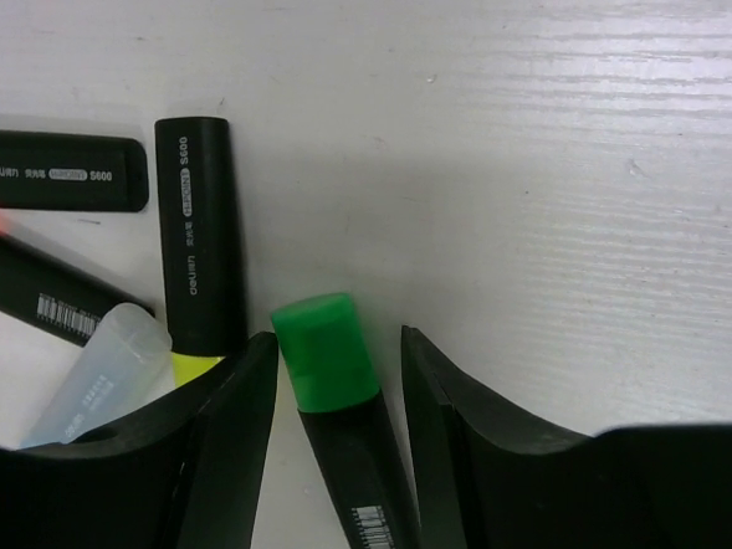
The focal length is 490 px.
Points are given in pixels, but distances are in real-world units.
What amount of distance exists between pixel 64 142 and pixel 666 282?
184 millimetres

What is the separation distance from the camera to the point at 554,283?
0.453 feet

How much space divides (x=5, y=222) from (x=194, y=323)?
0.311 ft

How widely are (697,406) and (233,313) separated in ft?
0.45

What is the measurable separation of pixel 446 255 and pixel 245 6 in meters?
0.09

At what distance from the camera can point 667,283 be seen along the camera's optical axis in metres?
0.13

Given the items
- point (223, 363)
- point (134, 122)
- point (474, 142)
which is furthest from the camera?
point (134, 122)

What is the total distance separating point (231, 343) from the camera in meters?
0.15

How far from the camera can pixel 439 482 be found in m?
0.09

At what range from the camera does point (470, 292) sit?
144 mm

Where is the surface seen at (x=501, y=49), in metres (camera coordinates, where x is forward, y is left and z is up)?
(0.128, -0.035, 0.059)

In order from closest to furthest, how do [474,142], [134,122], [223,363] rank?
1. [223,363]
2. [474,142]
3. [134,122]

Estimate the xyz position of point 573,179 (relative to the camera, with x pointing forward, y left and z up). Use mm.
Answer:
(131, -55, 25)

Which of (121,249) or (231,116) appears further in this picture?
(121,249)

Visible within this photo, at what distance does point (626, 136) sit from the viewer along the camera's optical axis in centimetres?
12.5

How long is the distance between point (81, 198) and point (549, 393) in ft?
0.52

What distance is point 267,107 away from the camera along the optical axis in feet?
0.48

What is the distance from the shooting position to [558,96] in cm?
12.7

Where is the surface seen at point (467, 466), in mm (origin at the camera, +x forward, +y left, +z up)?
(65, -14, -26)

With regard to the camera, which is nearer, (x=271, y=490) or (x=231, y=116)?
(x=231, y=116)

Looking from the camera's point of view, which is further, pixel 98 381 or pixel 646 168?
pixel 98 381

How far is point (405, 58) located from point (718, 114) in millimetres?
79

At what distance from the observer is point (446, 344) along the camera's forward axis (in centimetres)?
15.0
